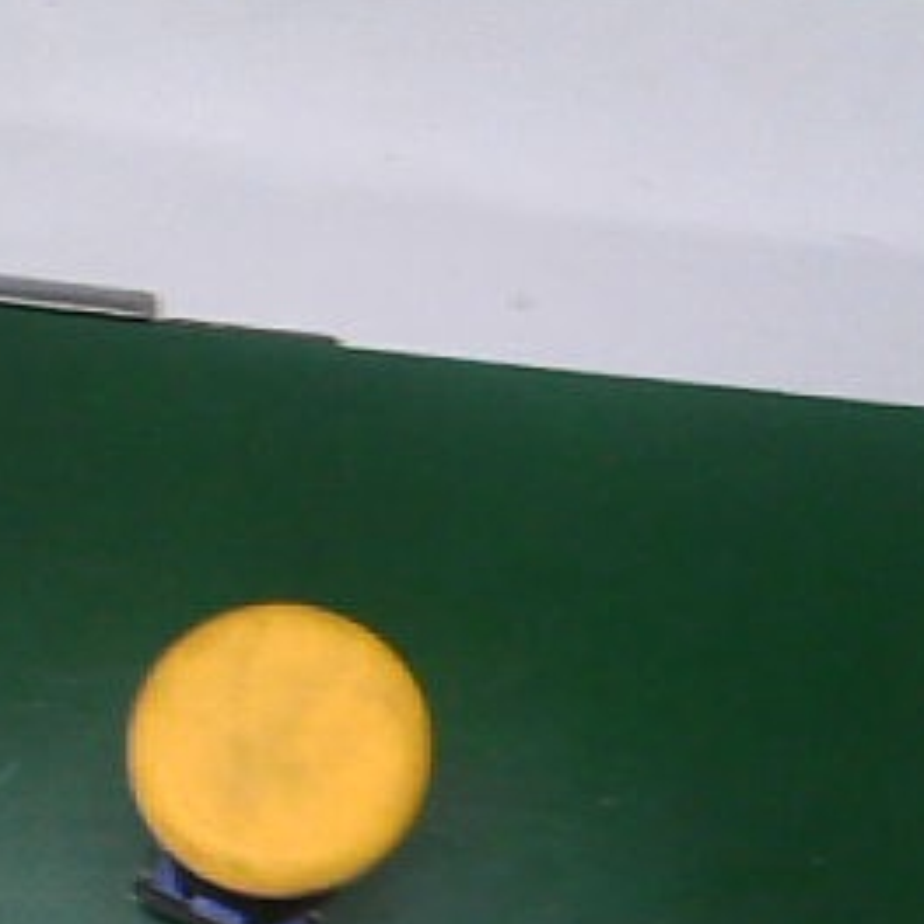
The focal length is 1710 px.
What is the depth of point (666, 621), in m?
0.30
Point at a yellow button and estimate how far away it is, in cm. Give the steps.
Pixel: (278, 740)
Endpoints: (127, 750), (428, 750)
Apparent size = 428 − 127 = 301 px
Physical size ≈ 4.2 cm
Distance from the camera = focal length × physical size ÷ apparent size = 1710 × 4.2 ÷ 301 = 23.9 cm
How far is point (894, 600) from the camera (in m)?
0.31
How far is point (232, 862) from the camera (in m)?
0.23
